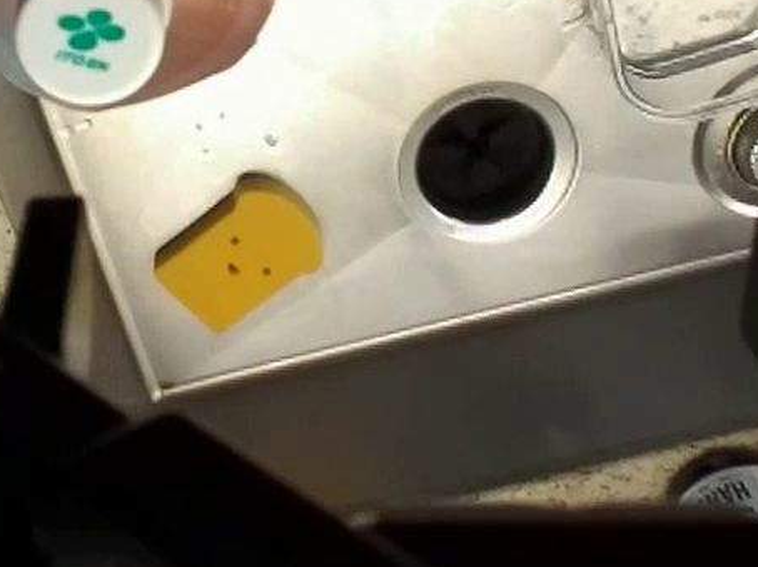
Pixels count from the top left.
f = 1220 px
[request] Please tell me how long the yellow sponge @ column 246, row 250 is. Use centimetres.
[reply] 10.3 centimeters
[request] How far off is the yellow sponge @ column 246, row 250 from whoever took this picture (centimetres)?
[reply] 77.5 centimeters
